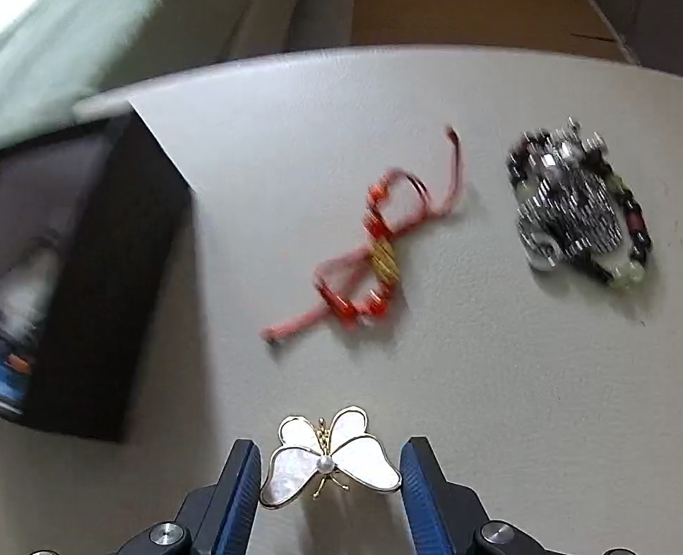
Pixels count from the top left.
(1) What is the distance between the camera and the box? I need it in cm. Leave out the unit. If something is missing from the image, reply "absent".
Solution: 14.3
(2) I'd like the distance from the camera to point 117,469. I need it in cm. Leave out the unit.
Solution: 13.5
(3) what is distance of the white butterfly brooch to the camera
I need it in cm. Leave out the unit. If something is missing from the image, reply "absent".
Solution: 10.7
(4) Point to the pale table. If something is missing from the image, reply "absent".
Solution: 604,456
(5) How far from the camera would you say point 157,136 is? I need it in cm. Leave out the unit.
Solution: 21.1
